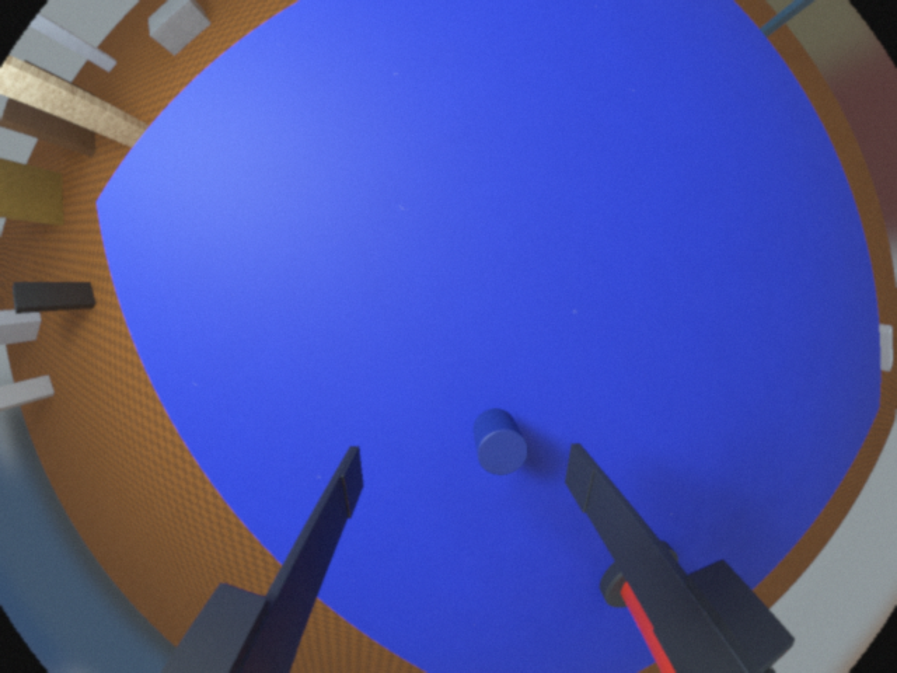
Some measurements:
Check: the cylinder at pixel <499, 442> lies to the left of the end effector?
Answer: no
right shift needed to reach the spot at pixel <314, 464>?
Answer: no
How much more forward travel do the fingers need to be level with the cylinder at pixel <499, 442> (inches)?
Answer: About 1.9 inches, forward only.
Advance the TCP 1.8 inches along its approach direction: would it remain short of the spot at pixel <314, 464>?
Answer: yes
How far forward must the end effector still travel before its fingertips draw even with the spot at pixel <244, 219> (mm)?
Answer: 101 millimeters in the pointing direction.
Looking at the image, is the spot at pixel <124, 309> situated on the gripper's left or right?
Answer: Looks like left.
